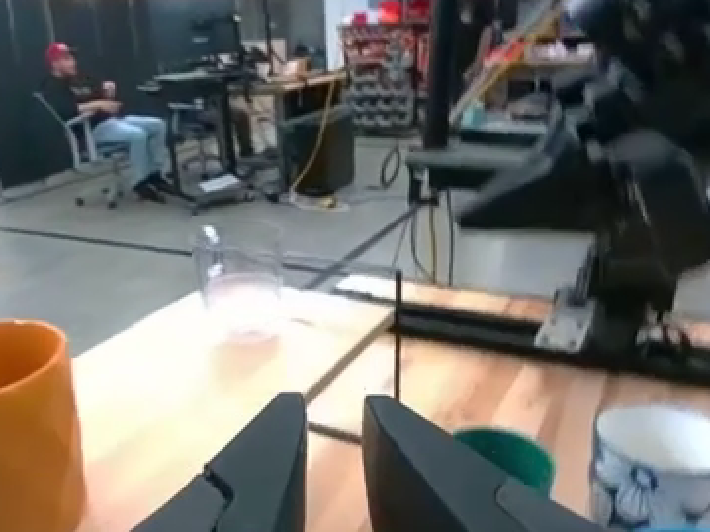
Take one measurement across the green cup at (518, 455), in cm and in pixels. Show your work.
Physical span ≈ 6.1 cm
Edges: (474, 427), (553, 477)
Span in pixels = √((553 − 474)² + (477 − 427)²) = 93 px
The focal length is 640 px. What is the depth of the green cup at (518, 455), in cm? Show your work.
Distance from the camera = focal length × physical span ÷ span in pixels = 640 × 6.1 ÷ 93 = 42.0 cm
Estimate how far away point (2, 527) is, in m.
0.292
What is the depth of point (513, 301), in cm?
87.5
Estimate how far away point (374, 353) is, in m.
0.790
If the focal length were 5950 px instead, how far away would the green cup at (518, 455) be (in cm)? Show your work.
Distance from the camera = focal length × physical span ÷ span in pixels = 5950 × 6.1 ÷ 93 = 390.3 cm
